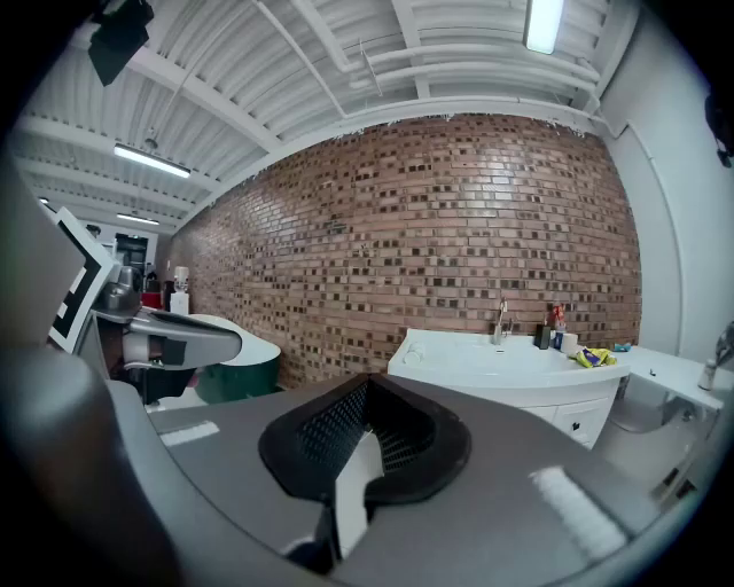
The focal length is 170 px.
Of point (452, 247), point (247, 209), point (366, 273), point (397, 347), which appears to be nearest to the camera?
point (452, 247)

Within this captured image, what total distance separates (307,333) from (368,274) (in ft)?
2.195

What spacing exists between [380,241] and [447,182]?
1.977 feet

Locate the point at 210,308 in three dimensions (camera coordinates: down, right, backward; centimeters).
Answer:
(28.5, -228.6, -197.6)

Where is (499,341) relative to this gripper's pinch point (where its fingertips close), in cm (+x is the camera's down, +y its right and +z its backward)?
(22.4, 70.4, -66.7)

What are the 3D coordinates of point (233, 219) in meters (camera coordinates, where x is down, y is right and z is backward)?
(-0.929, -1.800, -1.864)

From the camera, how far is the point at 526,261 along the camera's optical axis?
2.597ft

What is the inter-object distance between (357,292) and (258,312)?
1.090 metres

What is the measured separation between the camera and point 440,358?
68.8 centimetres

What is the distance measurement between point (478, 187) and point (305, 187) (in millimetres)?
1405

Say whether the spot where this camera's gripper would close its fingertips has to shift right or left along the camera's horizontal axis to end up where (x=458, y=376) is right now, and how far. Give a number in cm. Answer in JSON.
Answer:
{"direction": "right", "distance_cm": 28.5}

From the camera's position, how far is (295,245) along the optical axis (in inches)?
54.74

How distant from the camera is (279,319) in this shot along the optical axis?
55.77 inches

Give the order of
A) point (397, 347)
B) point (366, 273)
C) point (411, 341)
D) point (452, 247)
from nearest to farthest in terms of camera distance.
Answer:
point (411, 341) → point (452, 247) → point (397, 347) → point (366, 273)

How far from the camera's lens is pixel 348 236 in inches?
47.56

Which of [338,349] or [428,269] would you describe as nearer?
[428,269]

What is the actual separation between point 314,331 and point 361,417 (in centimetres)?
127.7

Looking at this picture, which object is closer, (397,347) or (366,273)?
(397,347)

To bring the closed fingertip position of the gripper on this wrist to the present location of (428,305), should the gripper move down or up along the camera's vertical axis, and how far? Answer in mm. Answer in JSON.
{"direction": "down", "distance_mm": 44}

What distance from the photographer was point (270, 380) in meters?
1.178

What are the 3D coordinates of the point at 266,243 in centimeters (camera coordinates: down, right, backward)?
(-45.3, -101.1, -154.0)

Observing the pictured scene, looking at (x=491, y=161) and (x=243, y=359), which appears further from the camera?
(x=243, y=359)

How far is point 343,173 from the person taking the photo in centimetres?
126.3

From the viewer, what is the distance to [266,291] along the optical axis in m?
1.494

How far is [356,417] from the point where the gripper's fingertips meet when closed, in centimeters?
3.0

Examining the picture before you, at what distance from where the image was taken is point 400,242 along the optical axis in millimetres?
1071

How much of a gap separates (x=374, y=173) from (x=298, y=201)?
2.399 ft
